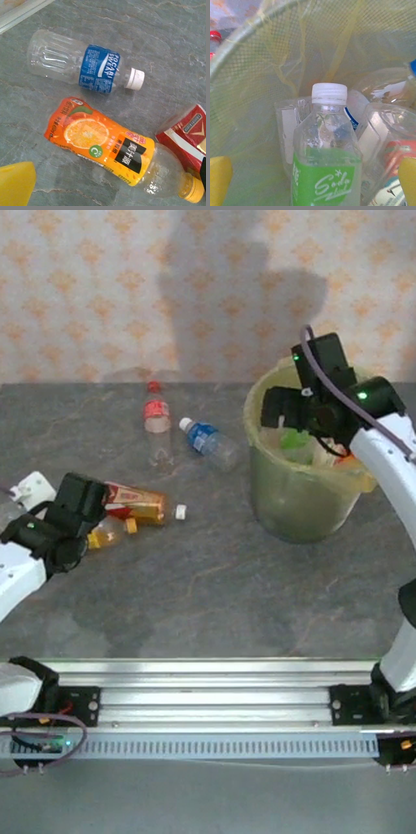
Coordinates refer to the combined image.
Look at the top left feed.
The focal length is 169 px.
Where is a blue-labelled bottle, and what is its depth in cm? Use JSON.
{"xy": [82, 68], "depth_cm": 22.1}
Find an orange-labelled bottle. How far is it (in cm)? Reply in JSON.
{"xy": [108, 148], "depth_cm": 18.9}
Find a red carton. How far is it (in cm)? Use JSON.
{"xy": [194, 133], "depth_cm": 20.7}
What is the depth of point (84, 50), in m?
0.23
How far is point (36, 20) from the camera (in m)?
0.30
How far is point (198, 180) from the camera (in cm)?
20.8
